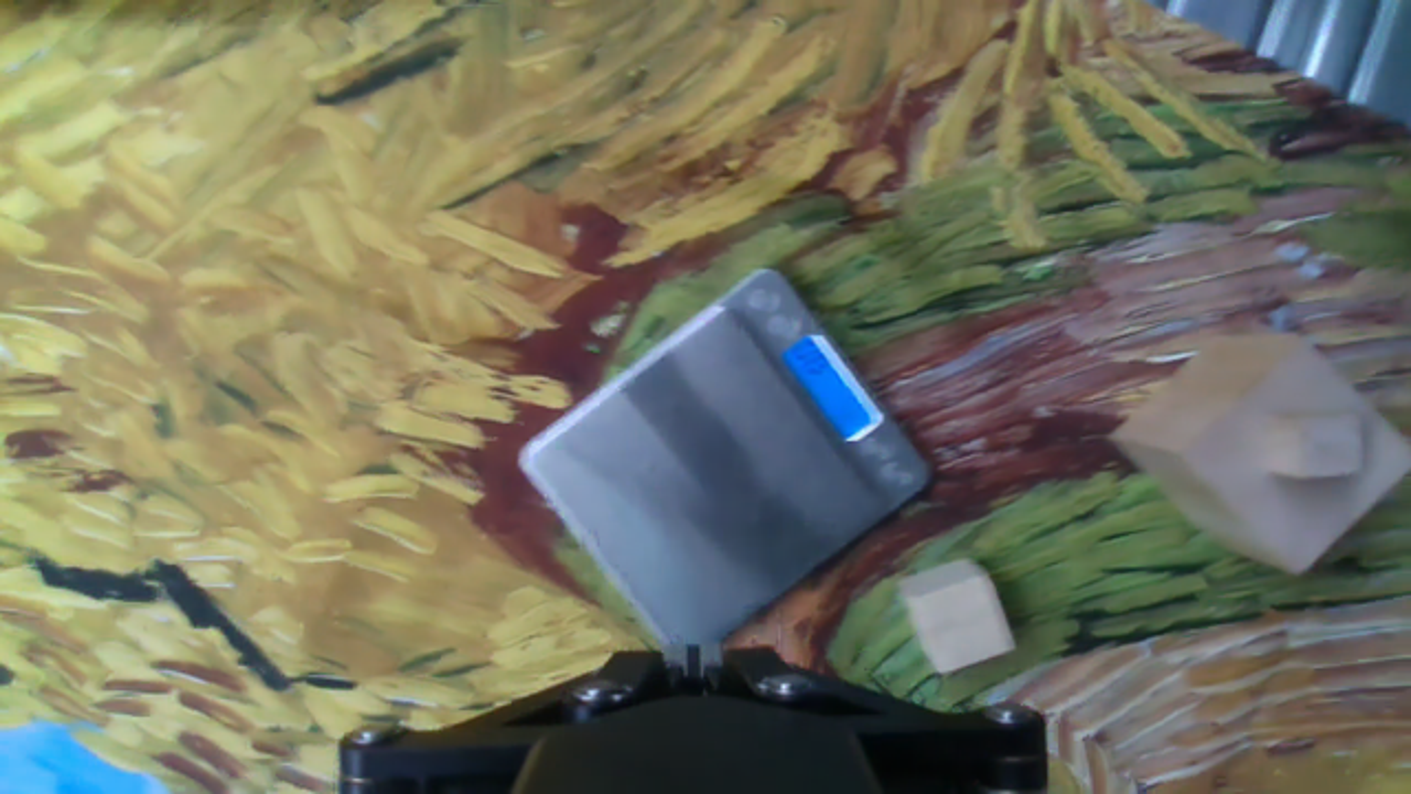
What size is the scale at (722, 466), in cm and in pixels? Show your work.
True size: about 12.3 cm
Edge pixels: (598, 561), (852, 370)
Apparent size = sqrt((852 - 598)^2 + (561 - 370)^2) = 318 px
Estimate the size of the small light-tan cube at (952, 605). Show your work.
True size: about 3.7 cm
Edge pixels: (939, 568), (974, 663)
Apparent size = sqrt((974 - 939)^2 + (663 - 568)^2) = 101 px
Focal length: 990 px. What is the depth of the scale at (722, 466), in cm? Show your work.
Distance = focal length * true size / apparent size = 990 * 12.3 / 318 = 38.3 cm
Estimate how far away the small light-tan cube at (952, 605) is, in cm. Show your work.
Distance = focal length * true size / apparent size = 990 * 3.7 / 101 = 36.3 cm
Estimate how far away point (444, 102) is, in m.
0.39
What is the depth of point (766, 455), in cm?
38.3
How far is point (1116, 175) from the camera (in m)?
0.39
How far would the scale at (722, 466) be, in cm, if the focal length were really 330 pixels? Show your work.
Distance = focal length * true size / apparent size = 330 * 12.3 / 318 = 12.8 cm
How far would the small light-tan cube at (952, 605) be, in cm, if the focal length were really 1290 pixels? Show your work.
Distance = focal length * true size / apparent size = 1290 * 3.7 / 101 = 47.3 cm
